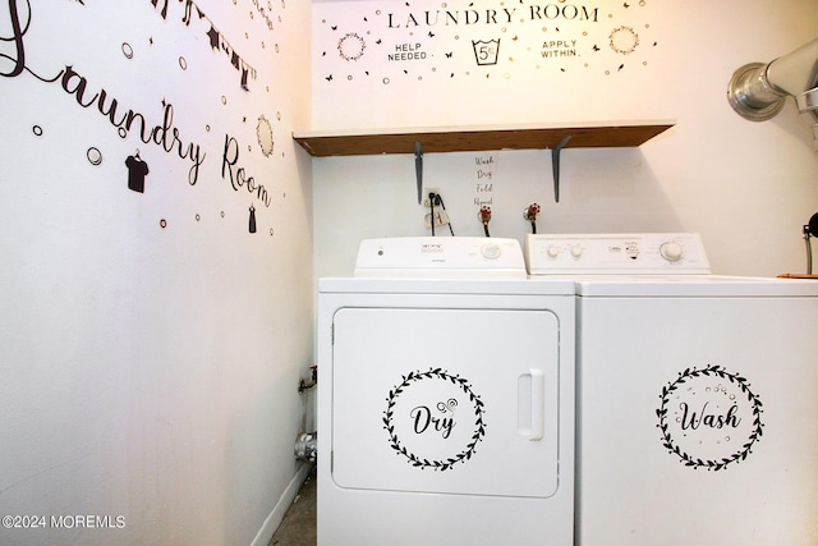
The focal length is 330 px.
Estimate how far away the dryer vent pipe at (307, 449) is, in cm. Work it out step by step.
Edge pixels: (305, 432), (305, 462)
Real size ≈ 12.8 cm
Apparent size = 462 - 432 = 30 px
Depth = focal length · real size / apparent size = 330 · 12.8 / 30 = 140.8 cm
